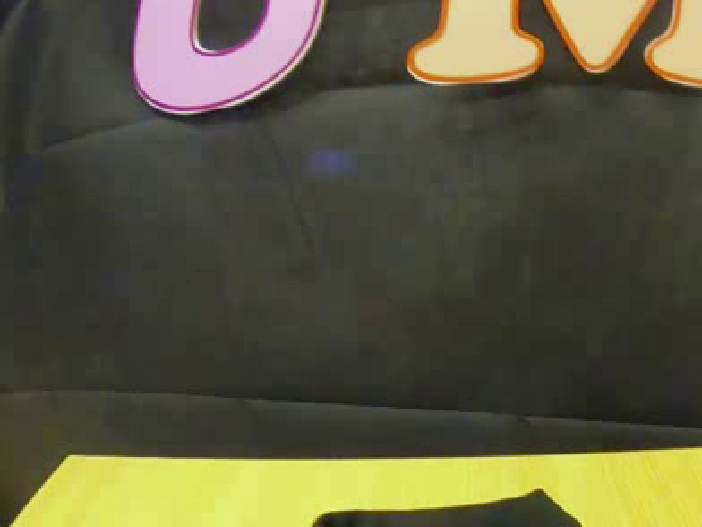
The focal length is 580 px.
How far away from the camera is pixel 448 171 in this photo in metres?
0.49

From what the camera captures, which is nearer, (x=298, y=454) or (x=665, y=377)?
(x=665, y=377)

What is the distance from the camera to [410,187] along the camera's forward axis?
50.6cm

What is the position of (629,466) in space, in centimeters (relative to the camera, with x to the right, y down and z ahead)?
(19.9, 16.9, 35.2)

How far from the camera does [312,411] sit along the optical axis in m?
0.58

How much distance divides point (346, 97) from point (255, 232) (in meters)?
0.16

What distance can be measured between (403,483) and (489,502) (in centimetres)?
7.8

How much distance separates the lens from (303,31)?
517 mm

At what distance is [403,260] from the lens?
520 millimetres

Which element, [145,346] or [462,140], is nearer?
[462,140]

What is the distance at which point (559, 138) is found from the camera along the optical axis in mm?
454

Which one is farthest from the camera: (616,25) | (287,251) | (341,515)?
(287,251)

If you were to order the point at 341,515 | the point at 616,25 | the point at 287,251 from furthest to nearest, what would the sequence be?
the point at 287,251
the point at 616,25
the point at 341,515

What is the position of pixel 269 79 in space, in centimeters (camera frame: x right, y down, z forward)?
(-9.9, -20.5, 54.0)

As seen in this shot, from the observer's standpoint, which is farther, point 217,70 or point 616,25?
point 217,70

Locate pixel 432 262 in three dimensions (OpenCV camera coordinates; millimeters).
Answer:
(73, 0, 511)

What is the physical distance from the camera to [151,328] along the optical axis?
626 millimetres

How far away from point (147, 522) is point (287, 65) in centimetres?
44.8

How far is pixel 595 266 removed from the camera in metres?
0.46

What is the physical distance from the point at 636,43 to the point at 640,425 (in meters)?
0.41

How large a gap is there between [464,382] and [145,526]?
32.7 centimetres

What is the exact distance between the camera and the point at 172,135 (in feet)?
1.93

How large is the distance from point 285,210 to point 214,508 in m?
0.30
